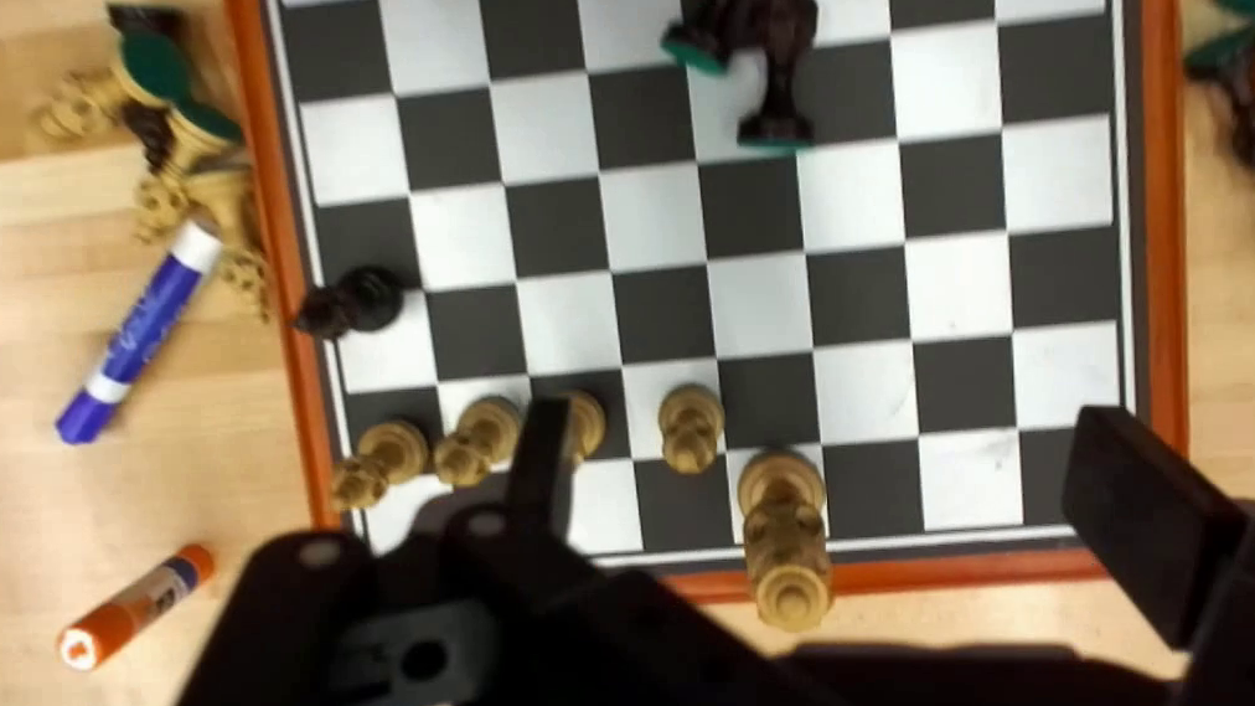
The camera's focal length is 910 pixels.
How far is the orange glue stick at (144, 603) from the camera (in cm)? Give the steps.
Physical span ~ 7.6 cm
Edges: (62, 661), (212, 556)
Span in the image = sqrt((212 - 62)**2 + (661 - 556)**2) = 183 px
Depth = focal length * physical span / span in the image = 910 * 7.6 / 183 = 37.8 cm
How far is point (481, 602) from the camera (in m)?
0.106
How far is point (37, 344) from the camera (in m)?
0.419
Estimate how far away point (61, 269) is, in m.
0.412
